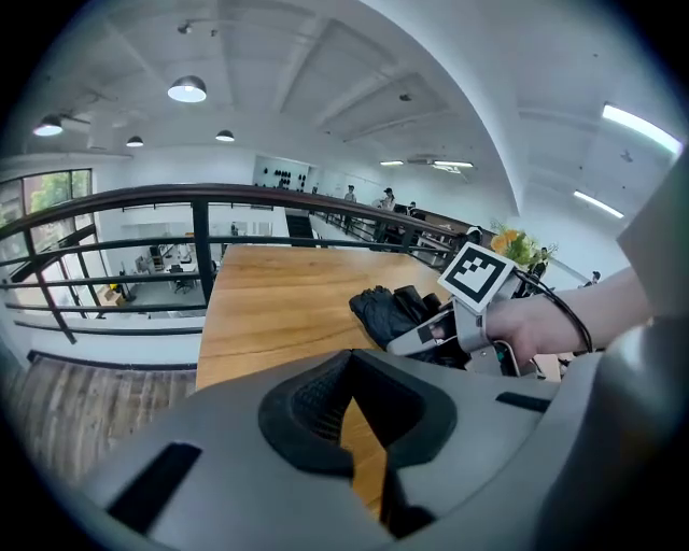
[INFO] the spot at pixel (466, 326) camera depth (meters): 0.16
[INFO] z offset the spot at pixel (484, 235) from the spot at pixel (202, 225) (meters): 3.80
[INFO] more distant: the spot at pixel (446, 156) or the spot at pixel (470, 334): spot at pixel (446, 156)
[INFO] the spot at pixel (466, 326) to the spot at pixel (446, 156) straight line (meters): 6.55
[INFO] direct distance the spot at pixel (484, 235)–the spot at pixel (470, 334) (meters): 6.32
